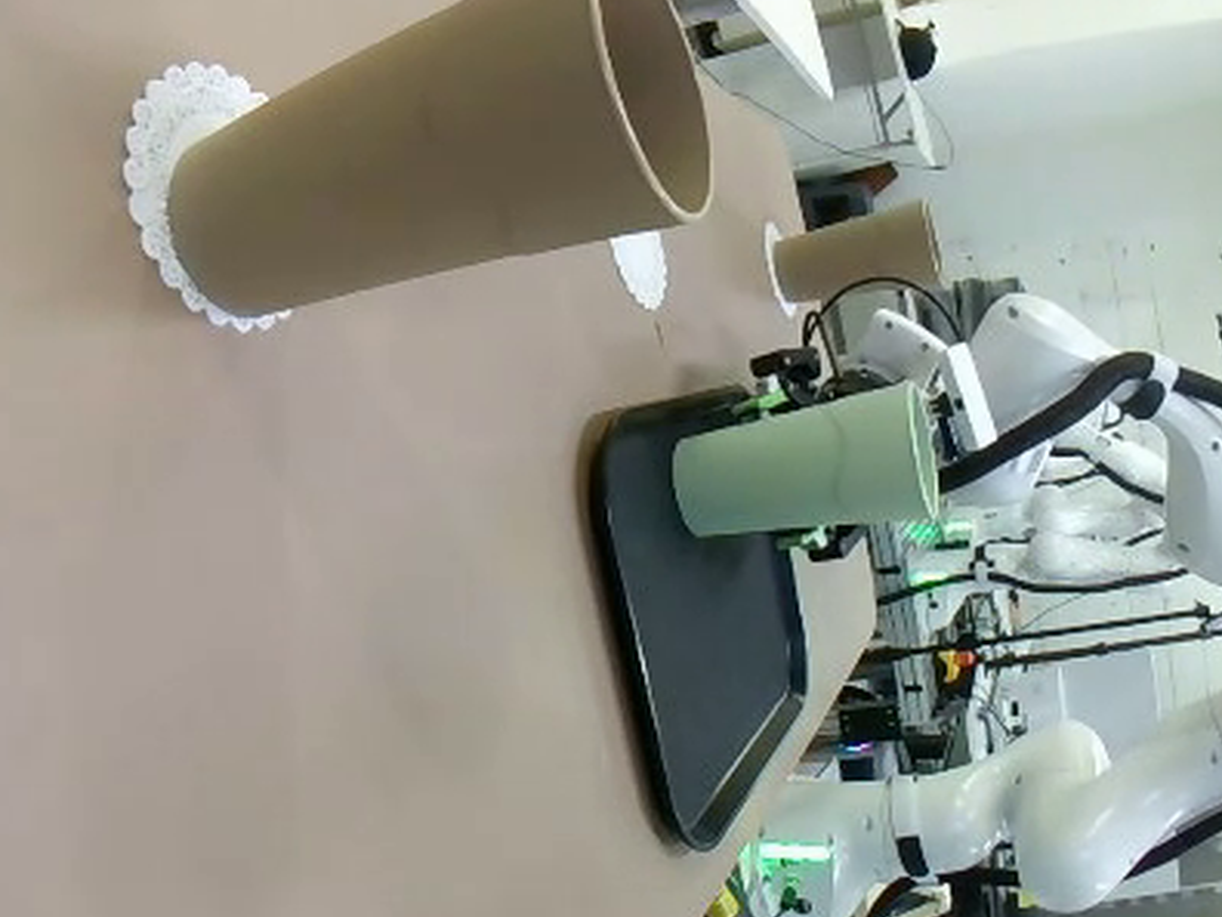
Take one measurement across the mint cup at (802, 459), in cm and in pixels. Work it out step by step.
Real size ≈ 7.2 cm
Edge pixels: (796, 411), (812, 527)
Size in the image = √((812 − 796)² + (527 − 411)²) = 117 px
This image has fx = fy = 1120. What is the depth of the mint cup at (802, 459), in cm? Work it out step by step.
Distance = focal length × real size / size in the image = 1120 × 7.2 / 117 = 68.9 cm
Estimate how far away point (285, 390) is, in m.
0.366
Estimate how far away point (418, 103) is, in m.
0.272
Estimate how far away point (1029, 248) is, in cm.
395.5
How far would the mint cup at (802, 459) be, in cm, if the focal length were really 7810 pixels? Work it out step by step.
Distance = focal length × real size / size in the image = 7810 × 7.2 / 117 = 480.6 cm
